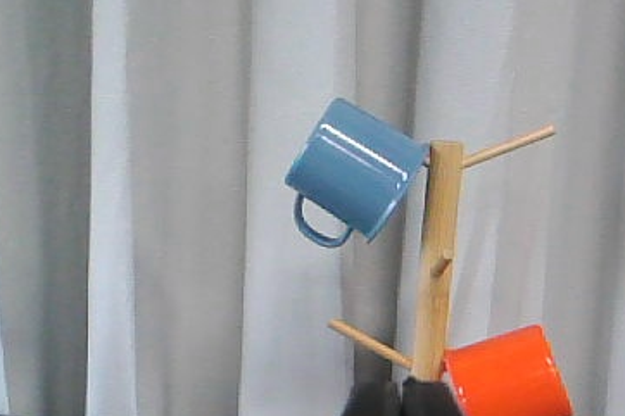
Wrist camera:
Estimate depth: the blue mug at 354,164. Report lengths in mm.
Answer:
505
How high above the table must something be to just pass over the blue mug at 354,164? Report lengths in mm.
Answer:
299
